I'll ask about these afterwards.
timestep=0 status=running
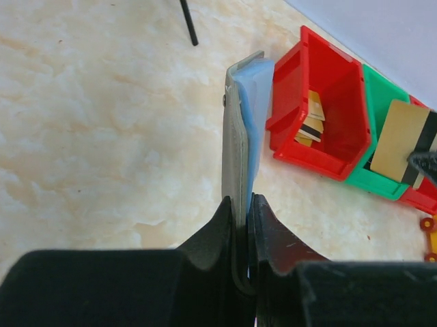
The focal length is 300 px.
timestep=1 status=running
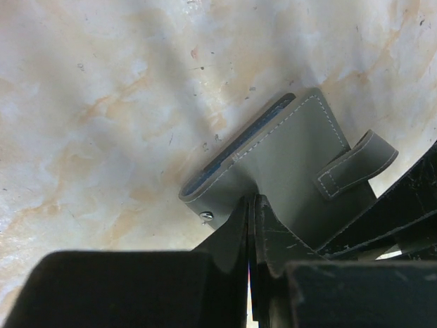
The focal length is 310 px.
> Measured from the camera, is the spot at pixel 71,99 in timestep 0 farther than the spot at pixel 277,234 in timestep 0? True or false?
True.
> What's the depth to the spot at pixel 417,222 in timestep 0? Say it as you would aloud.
Five hundred two millimetres.
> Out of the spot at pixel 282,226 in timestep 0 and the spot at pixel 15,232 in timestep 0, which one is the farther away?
The spot at pixel 15,232 in timestep 0.
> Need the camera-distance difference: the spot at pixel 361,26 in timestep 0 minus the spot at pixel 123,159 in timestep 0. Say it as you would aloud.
Two hundred fifty-nine millimetres.
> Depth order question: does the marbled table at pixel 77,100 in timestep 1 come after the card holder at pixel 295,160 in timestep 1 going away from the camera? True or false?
False.
